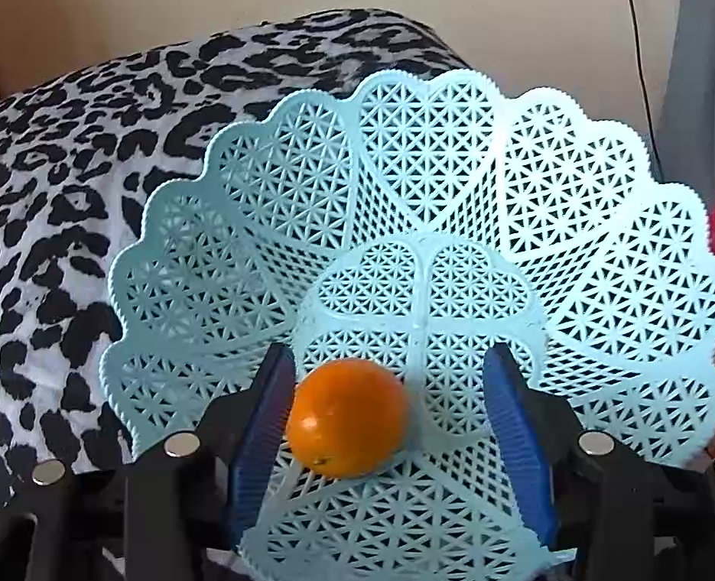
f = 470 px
Operator: How far is the point at (271,212) away from the point at (13,37), in mm? A rough figure will do. Don't use digits.
Robot: one thousand one hundred sixty-six millimetres
Operator: Estimate depth: the point at (412,269). Give it in mm. A rough figure will do. Don't use digits.
Robot: two hundred ten millimetres
Operator: Depth of the point at (11,122) from the viewer, in mm? A rough figure will do. Don't use digits.
Robot: three hundred seventy-eight millimetres
Operator: How far away from the viewer does the point at (554,207) sit, in mm? A rough figure will do. Don't use digits.
Robot: one hundred ninety-eight millimetres
Operator: The point at (334,144) — depth, in mm? A rough figure will do. Don't use digits.
Robot: two hundred twenty-two millimetres
Operator: whats closer to the camera the point at (271,212) or the point at (13,37)
Robot: the point at (271,212)
Operator: How much distance separates the camera from the point at (8,123), in mm? A rough figure will do. Don't use digits.
Robot: three hundred seventy-seven millimetres
Operator: How far from the point at (334,144) is the point at (11,122), in mm? A rough figure will do. Don't use digits.
Robot: four hundred seven millimetres
